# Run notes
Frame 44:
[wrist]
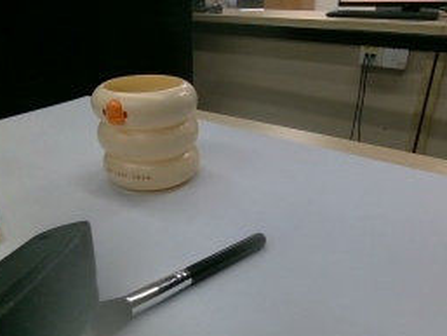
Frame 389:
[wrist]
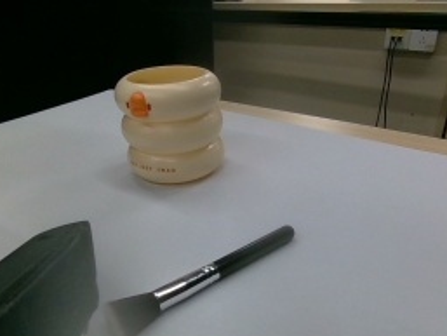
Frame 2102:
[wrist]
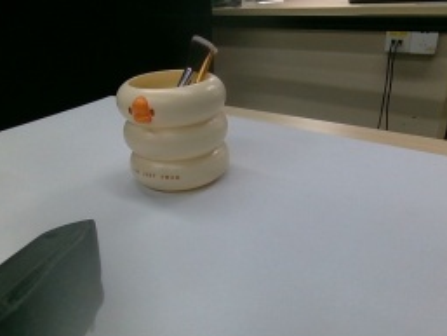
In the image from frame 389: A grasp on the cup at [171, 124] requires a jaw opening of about 96 mm.
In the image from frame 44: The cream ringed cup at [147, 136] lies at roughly 352 mm from the camera.
